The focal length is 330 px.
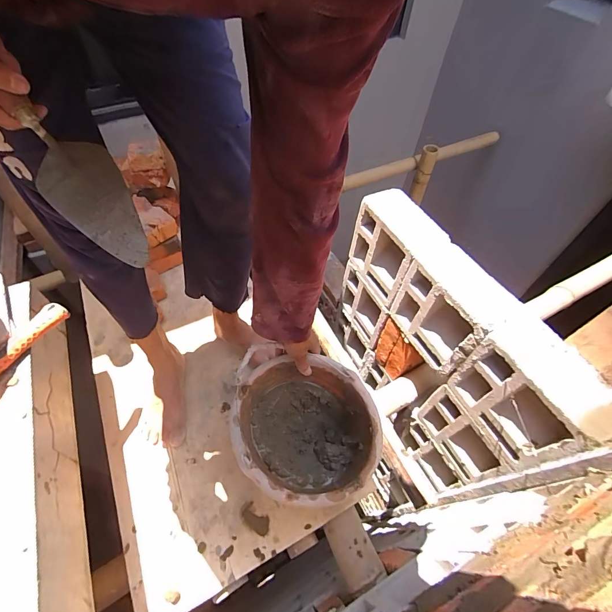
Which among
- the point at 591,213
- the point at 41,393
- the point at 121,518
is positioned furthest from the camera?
the point at 591,213

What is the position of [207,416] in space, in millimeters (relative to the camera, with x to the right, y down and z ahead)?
(-224, 248, 731)

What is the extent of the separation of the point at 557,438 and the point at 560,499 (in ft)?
0.38

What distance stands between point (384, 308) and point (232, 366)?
0.40 metres

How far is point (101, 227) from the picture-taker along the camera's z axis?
0.40m

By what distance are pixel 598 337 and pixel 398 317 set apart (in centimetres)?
35.4

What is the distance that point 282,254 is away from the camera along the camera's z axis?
41.0 centimetres

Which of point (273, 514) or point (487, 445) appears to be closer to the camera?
point (273, 514)

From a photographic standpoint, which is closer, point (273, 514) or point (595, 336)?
point (595, 336)

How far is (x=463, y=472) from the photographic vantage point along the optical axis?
0.79 meters

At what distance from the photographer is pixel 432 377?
33.19 inches

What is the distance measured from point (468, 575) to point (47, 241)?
1.20 m

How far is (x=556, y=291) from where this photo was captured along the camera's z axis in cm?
104.9

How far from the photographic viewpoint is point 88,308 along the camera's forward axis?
0.90 metres

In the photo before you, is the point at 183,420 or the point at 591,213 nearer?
the point at 183,420

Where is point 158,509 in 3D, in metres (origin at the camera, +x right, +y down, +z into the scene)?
(-0.282, 0.385, 0.608)

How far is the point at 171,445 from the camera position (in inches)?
26.42

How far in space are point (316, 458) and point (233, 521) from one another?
0.624 feet

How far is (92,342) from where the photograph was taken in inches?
32.78

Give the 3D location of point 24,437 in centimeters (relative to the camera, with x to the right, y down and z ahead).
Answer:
(-38.7, 18.1, 42.8)

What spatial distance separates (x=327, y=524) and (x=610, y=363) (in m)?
0.54

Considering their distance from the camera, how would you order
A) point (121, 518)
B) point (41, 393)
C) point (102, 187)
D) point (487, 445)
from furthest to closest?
point (487, 445), point (121, 518), point (41, 393), point (102, 187)

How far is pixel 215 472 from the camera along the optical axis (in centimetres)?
65.6
